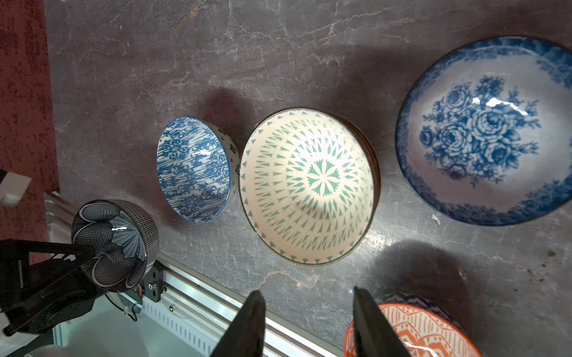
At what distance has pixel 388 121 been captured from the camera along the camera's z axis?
230mm

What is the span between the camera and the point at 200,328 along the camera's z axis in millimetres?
426

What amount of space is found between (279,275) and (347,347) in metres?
0.121

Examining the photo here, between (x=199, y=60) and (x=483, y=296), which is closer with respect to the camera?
(x=483, y=296)

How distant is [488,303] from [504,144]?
0.141m

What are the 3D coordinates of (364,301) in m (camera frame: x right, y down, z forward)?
(0.028, 0.040, 0.084)

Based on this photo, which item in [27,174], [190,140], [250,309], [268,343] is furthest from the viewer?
[27,174]

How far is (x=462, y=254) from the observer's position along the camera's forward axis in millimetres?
222

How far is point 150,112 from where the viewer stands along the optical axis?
395 mm

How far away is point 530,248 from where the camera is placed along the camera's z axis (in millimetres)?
195

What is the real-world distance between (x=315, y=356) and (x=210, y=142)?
0.972ft

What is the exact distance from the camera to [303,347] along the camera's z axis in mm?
331

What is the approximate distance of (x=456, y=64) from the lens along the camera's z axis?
16.4 centimetres

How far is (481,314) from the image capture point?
22.3 cm

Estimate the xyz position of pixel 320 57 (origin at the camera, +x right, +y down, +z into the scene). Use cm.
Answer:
(3.8, -12.1, 25.1)

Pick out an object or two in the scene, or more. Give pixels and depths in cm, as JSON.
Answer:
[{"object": "blue-rose ceramic bowl", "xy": [502, 131], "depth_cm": 18.2}]

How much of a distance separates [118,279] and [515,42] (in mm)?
471

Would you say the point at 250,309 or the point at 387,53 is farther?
the point at 387,53
